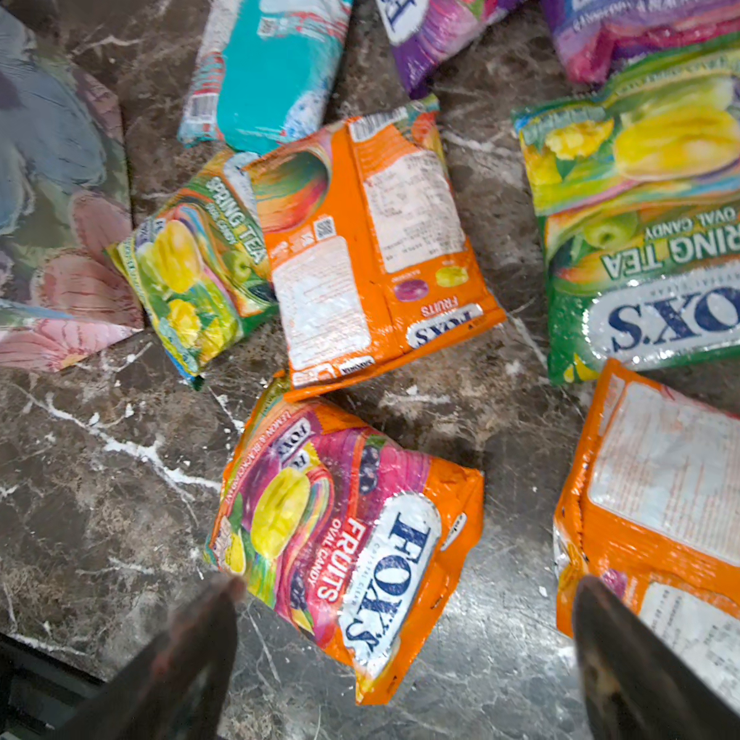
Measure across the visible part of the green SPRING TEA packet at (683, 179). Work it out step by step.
True span ~ 14.6 cm
Edges: (654, 54), (726, 357)
Apparent span = sqrt((726 - 654)**2 + (357 - 54)**2) = 311 px
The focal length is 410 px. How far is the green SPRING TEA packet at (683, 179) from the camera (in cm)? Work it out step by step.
Depth = focal length * true span / apparent span = 410 * 14.6 / 311 = 19.2 cm
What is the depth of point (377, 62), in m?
0.29
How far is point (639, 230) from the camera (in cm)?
19.4
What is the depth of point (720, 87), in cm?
18.9
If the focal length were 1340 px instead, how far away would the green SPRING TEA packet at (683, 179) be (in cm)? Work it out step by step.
Depth = focal length * true span / apparent span = 1340 * 14.6 / 311 = 62.9 cm
